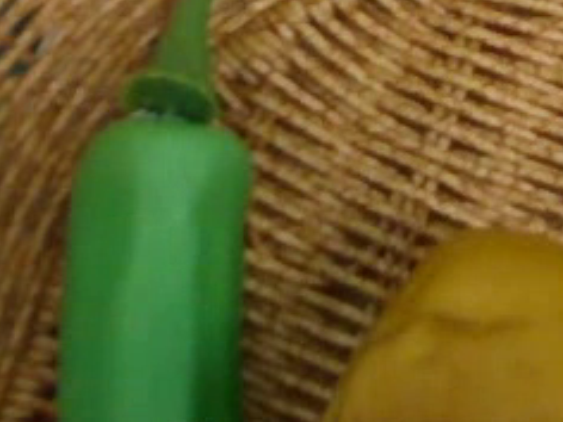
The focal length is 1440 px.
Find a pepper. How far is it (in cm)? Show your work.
Location: (149, 368)
Edges: (67, 239), (242, 256)
Size in pixels = √((242 − 67)² + (256 − 239)²) = 176 px
True size ≈ 2.8 cm
Distance from the camera = focal length × true size / size in pixels = 1440 × 2.8 / 176 = 22.9 cm
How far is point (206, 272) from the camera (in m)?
0.229
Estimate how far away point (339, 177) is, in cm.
25.4
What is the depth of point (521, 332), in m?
0.204
